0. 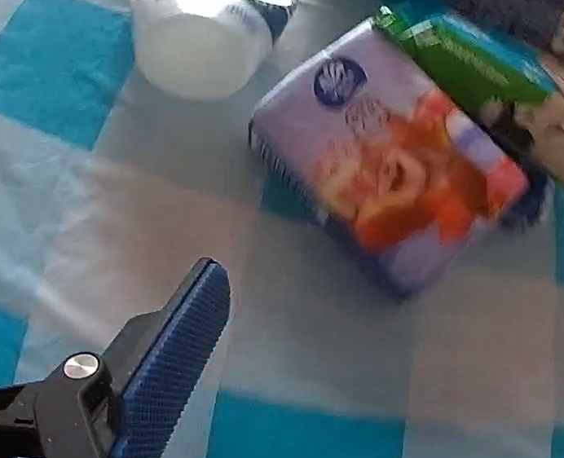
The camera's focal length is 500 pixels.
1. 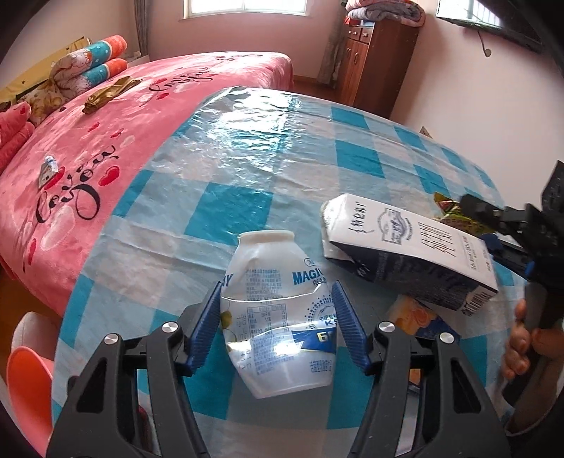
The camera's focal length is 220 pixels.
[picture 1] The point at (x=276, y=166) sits 195 mm from the camera.
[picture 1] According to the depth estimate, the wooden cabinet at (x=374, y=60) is 978 mm from the camera.
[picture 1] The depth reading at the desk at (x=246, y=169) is 188 mm.
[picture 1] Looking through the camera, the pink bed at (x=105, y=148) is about 377 mm away.
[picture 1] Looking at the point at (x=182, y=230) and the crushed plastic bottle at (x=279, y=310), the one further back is the point at (x=182, y=230).
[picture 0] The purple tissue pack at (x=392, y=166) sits 137 mm from the camera.
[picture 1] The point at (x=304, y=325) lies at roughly 99 mm from the camera.
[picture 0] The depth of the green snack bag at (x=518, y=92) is 141 mm.
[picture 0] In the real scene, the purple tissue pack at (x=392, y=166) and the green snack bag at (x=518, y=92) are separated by 50 mm, point to point.
